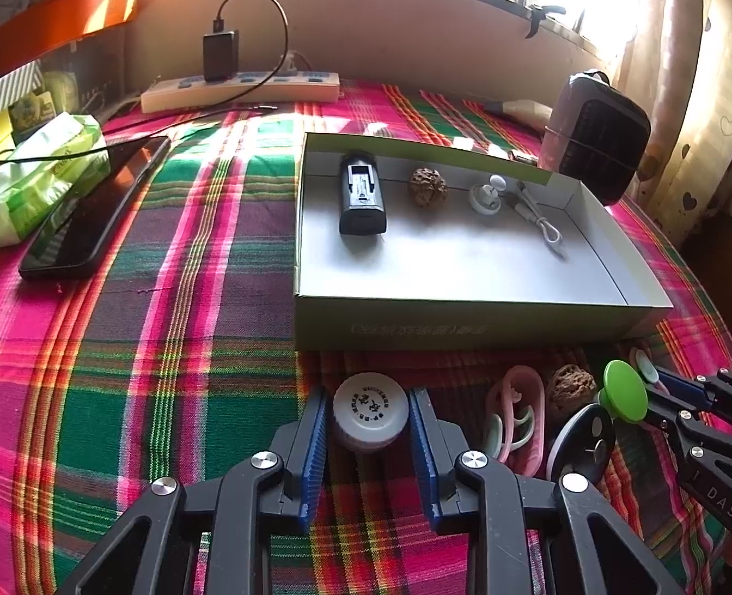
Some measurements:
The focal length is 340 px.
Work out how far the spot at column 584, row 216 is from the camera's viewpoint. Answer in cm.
24.5 cm, roughly.

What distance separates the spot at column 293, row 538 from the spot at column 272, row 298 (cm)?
About 10.5 cm, straight-line.

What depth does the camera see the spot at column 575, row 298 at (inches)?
I'd say 7.6 in.

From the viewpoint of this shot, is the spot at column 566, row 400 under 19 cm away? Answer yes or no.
yes

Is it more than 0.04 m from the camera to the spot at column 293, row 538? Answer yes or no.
yes

